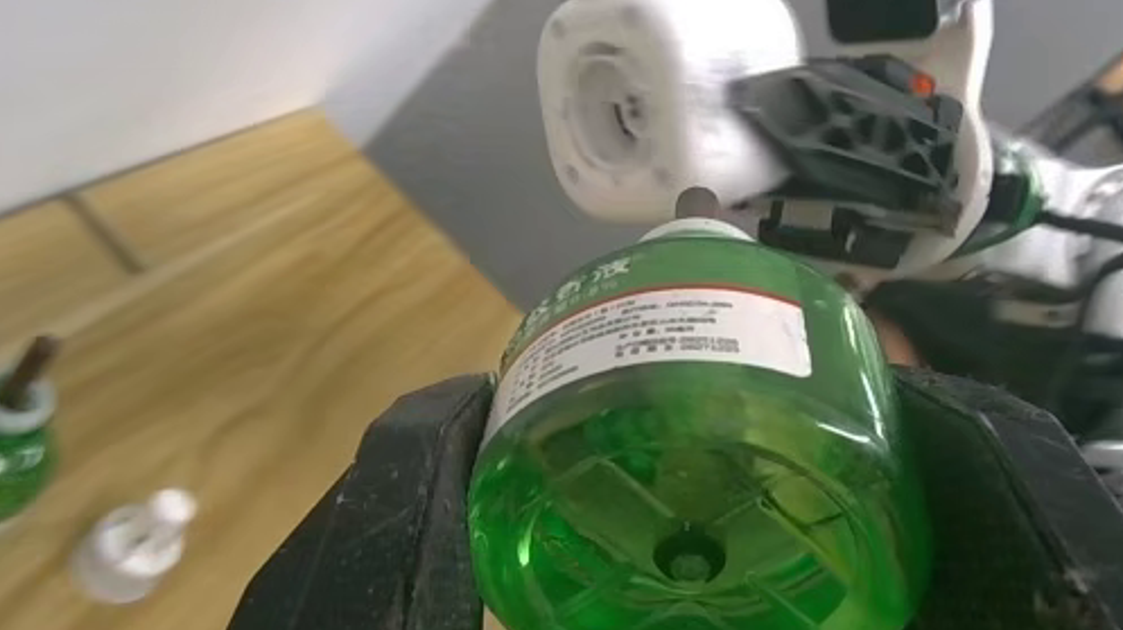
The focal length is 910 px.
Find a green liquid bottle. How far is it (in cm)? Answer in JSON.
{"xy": [697, 515], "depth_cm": 7.9}
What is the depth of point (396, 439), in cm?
8.0
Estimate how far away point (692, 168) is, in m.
0.187
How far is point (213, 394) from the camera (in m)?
0.393
